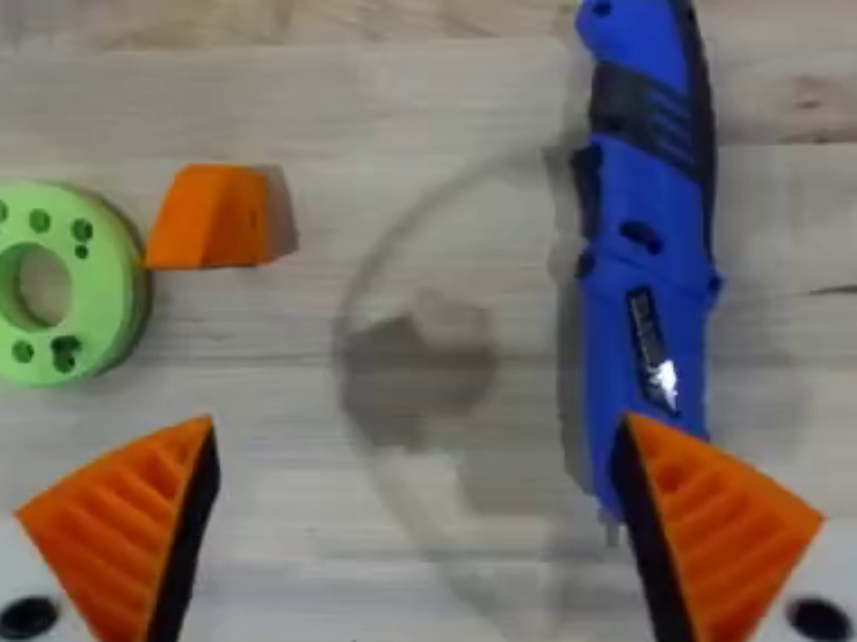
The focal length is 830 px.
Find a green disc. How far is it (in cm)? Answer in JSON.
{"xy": [26, 216], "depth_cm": 35.2}
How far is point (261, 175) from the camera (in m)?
0.359
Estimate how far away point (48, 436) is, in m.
0.392
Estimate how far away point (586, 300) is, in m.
0.325
